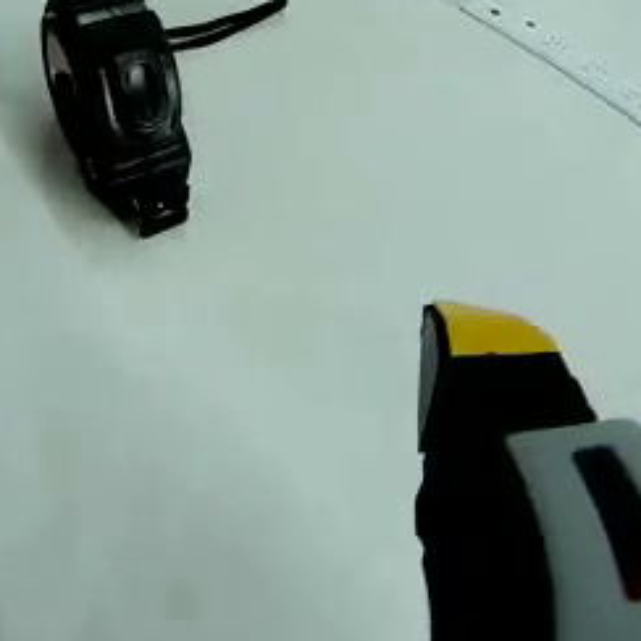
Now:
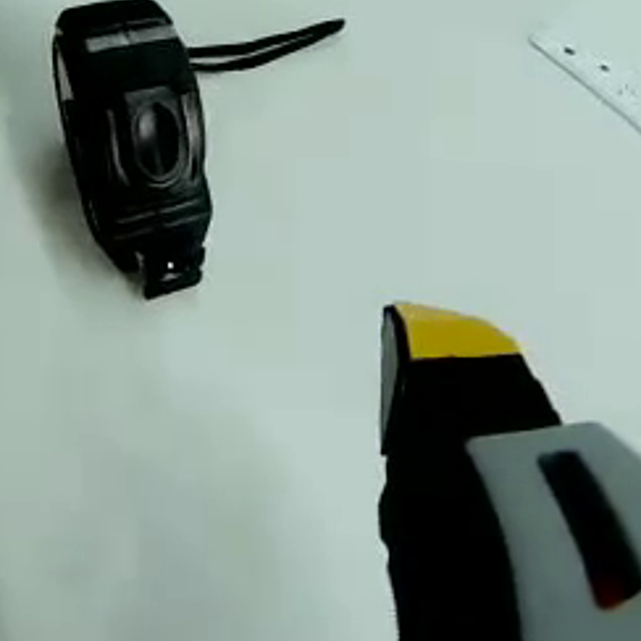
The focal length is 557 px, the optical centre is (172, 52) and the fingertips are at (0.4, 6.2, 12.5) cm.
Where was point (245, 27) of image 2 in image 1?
[200, 10]
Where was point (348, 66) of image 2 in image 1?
[295, 40]
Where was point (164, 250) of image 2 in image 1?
[155, 192]
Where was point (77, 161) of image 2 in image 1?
[68, 127]
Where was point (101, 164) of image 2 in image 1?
[95, 120]
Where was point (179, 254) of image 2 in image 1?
[168, 193]
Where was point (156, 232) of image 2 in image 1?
[147, 176]
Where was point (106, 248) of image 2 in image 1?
[102, 197]
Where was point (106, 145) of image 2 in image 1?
[100, 102]
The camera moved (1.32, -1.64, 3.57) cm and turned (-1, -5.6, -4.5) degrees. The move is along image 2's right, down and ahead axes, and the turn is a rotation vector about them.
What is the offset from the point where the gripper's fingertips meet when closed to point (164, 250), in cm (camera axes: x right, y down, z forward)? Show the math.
Same point in image 1: (155, 192)
Lens distortion: small
With the camera's turn undone = (155, 192) rotated by (1, 5.6, 4.5) degrees = (199, 182)
Parallax in y = 182 − 250 = -68 px
Pixels from centre = 182 − 52 = 130 px
Depth = (focal length × move down − pixels from centre × move ahead) ÷ parallax = (557 × (-1.64) − 130 × 3.57) ÷ (-68) = (-913.48 − 464.1) ÷ (-68) = -1377.58 ÷ (-68) = 20.3 cm
Right of the camera ≈ -0.3 cm
Down from the camera ≈ 7.6 cm
From the fingertips = (right, down, depth) − fingertips = (-0.3, 7.6, 20.3) − (0.4, 6.2, 12.5) = (-0.7, 1.4, 7.8) cm
If I closed now, would that point be between the fingertips? no
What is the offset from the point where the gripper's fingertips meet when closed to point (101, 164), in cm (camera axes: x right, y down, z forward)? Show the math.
Same point in image 1: (95, 120)
Lens distortion: small
With the camera's turn undone = (95, 120) rotated by (1, 5.6, 4.5) degrees = (145, 106)
Parallax in y = 106 − 164 = -58 px
Pixels from centre = 106 − 52 = 54 px
Depth = (focal length × move down − pixels from centre × move ahead) ÷ parallax = (557 × (-1.64) − 54 × 3.57) ÷ (-58) = (-913.48 − 192.78) ÷ (-58) = -1106.26 ÷ (-58) = 19.1 cm
Right of the camera = (x − centre x) × depth ÷ focal length = (101 − 172) × 19.1 ÷ 557 = -2.4 cm
Down from the camera = (y − centre y) × depth ÷ focal length = (164 − 52) × 19.1 ÷ 557 = 3.8 cm
From the fingertips = (right, down, depth) − fingertips = (-2.4, 3.8, 19.1) − (0.4, 6.2, 12.5) = (-2.8, -2.4, 6.6) cm
If I closed now, would that point be between the fingertips? no
